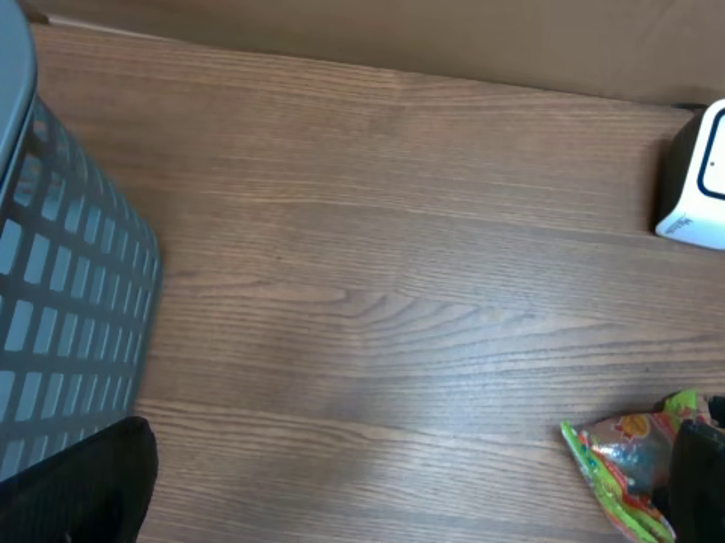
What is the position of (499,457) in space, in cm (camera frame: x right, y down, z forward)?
(12.6, 17.2, 44.1)

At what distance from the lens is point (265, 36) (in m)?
0.541

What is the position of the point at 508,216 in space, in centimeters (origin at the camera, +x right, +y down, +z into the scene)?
(15.2, -5.7, 49.8)

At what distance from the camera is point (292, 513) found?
438 millimetres

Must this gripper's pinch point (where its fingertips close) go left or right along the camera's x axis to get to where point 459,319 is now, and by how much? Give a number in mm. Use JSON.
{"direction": "right", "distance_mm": 88}

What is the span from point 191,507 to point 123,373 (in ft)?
0.437

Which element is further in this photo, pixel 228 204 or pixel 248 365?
pixel 228 204

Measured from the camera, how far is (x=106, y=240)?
0.370 m

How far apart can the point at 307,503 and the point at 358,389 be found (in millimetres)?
108

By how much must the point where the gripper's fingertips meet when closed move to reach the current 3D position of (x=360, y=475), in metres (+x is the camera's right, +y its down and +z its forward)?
(-0.009, 0.151, 0.348)

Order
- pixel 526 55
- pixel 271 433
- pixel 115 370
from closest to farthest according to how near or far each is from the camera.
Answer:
1. pixel 115 370
2. pixel 271 433
3. pixel 526 55

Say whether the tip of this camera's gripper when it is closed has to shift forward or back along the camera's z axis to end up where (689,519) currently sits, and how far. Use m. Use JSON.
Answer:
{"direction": "back", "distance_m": 0.026}

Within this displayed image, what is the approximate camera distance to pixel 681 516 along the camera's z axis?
0.070 metres

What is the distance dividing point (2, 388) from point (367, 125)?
389 mm

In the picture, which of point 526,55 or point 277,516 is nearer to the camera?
point 277,516

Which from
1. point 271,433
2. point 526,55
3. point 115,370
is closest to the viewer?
point 115,370

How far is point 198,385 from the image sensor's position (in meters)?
0.470

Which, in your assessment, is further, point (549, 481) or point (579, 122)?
point (579, 122)

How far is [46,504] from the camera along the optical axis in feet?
0.228

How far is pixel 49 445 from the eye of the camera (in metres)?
0.325

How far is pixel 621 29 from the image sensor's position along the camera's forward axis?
44.3 cm

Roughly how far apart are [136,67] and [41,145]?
12.79 inches

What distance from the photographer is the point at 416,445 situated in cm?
44.7

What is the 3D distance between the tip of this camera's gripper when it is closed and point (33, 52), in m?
0.267

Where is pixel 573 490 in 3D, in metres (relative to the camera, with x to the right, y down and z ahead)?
(0.193, 0.202, 0.430)

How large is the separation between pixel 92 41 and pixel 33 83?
1.269ft

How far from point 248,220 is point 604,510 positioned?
436 millimetres
